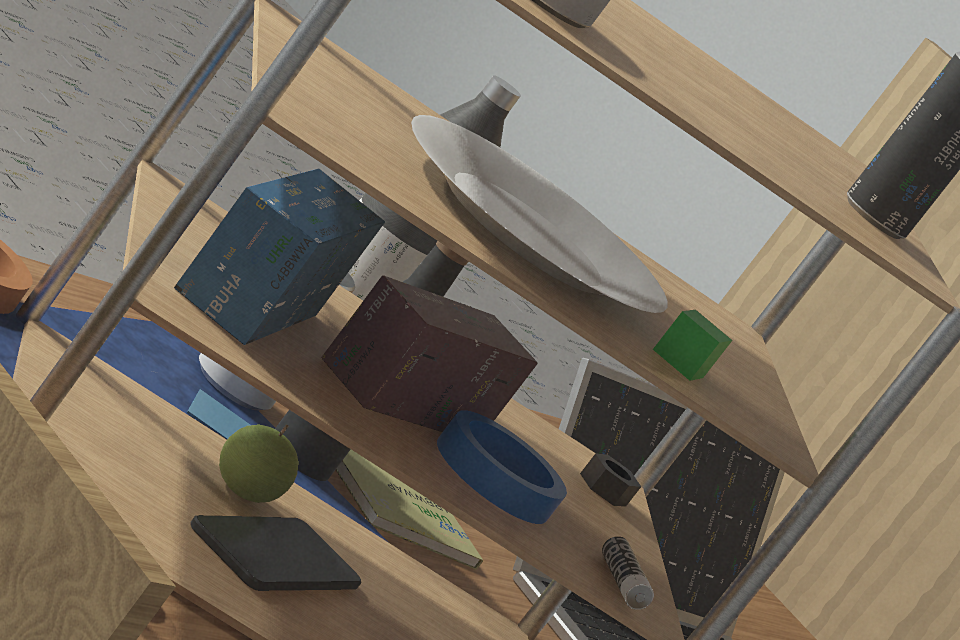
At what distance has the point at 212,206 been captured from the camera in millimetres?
2470

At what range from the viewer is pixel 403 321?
2.281 m

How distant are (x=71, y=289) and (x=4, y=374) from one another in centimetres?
85.0

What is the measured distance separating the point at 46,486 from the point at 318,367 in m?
0.577

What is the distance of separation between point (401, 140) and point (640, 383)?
0.544 meters

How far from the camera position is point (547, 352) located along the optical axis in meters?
7.343

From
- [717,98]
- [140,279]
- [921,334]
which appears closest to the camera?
[140,279]

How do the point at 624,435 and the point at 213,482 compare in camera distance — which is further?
the point at 624,435

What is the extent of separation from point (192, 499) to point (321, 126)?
344 millimetres

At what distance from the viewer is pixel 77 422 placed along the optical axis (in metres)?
2.375

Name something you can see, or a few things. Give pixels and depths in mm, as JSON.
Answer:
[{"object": "phone", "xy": [275, 553], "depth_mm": 2383}, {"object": "tile", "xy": [215, 415], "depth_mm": 2591}]

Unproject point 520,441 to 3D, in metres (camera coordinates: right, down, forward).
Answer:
(0.030, 0.089, 2.374)

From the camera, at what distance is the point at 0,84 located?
6.400 metres

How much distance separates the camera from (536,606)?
2607mm

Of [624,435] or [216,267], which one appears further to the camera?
[624,435]

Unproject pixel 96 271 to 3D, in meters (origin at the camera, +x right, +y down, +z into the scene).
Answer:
(-0.692, -0.087, 5.813)

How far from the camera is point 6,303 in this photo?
2.479 m

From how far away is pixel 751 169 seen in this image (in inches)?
85.14
